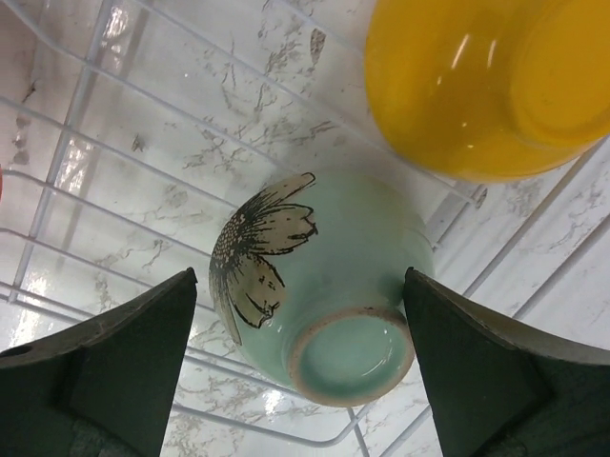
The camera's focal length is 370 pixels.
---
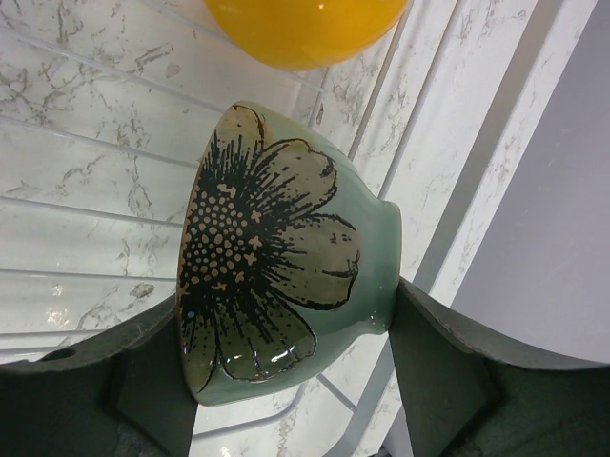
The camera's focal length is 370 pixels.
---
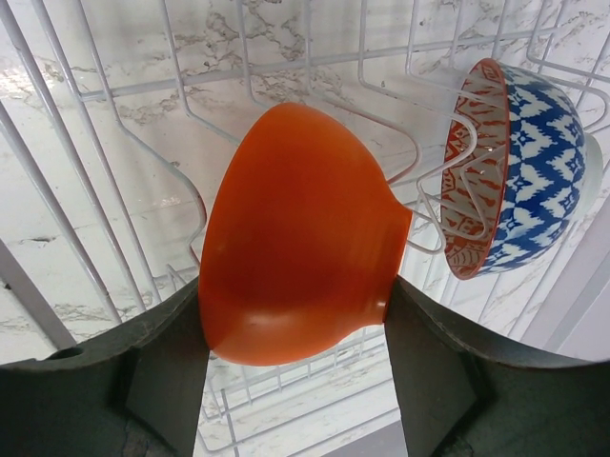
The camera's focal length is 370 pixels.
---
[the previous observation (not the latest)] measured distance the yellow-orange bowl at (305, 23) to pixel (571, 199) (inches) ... 15.9
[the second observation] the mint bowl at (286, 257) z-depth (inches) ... 4.2
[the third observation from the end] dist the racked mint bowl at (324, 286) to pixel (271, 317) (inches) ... 1.0
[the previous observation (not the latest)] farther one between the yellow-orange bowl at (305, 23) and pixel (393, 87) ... pixel (393, 87)
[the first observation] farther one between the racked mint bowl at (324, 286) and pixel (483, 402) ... racked mint bowl at (324, 286)
